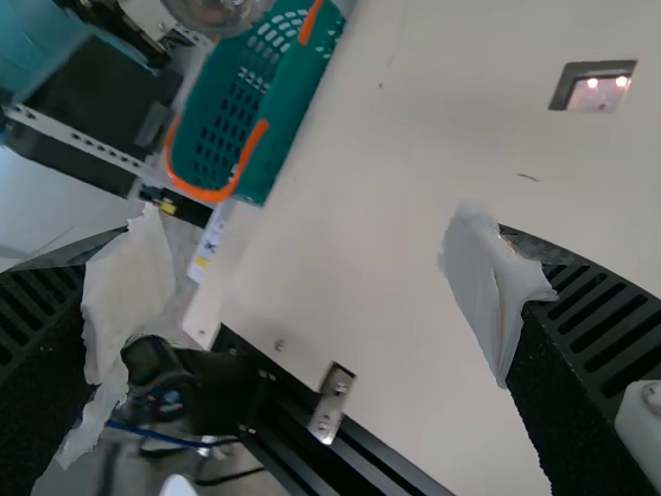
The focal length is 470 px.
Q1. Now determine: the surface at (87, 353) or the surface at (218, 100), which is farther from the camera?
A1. surface at (218, 100)

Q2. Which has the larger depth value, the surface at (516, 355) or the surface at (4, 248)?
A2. surface at (4, 248)

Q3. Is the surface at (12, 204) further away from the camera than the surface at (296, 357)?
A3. Yes.

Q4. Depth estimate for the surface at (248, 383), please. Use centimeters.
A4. 58

